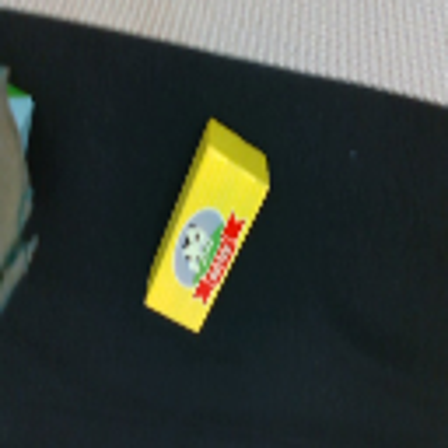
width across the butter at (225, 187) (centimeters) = 3.7
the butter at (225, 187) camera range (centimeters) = 20.7
